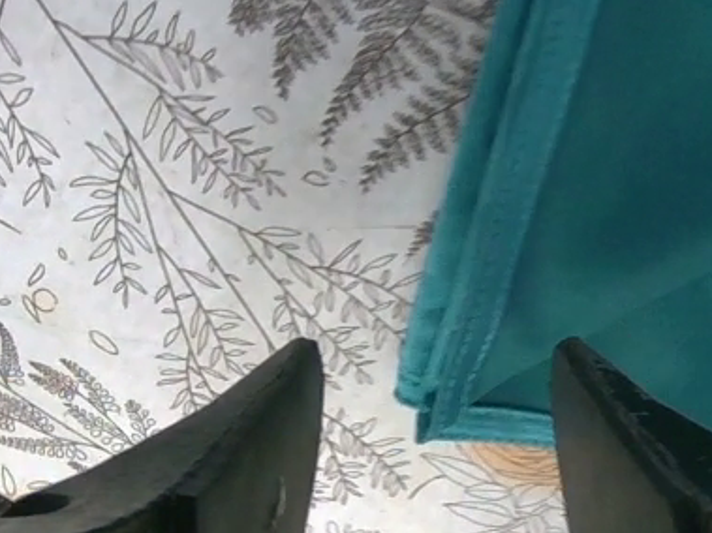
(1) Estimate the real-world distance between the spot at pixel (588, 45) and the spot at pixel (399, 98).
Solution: It's about 3.9 centimeters.
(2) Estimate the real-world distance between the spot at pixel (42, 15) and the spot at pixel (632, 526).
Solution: It's about 14.5 centimeters.
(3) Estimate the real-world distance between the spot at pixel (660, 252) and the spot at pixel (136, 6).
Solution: It's about 11.7 centimeters.
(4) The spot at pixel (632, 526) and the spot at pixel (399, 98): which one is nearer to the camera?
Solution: the spot at pixel (632, 526)
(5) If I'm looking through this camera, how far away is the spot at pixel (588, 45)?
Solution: 15.0 centimeters.
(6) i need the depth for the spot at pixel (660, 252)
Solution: 16.6 centimeters, roughly.
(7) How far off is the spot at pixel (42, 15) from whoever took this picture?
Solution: I'd estimate 16.6 centimeters.
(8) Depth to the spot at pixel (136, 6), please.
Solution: I'd estimate 16.3 centimeters.
